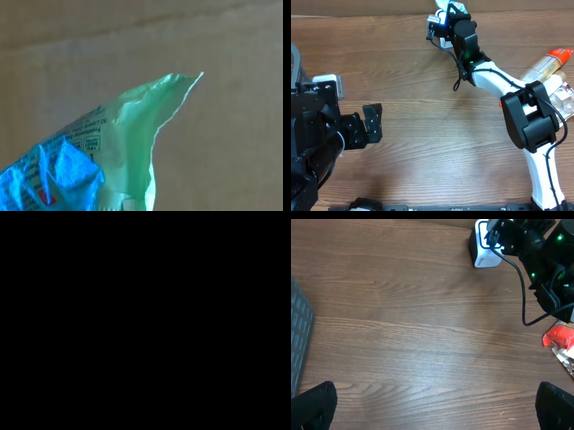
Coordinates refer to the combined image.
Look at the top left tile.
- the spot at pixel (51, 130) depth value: 9.1 inches.
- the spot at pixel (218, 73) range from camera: 8.7 inches.
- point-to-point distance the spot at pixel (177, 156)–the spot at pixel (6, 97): 5.1 inches.
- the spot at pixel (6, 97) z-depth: 9.0 inches.
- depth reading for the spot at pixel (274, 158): 9.0 inches.
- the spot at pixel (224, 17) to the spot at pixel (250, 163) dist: 3.8 inches.
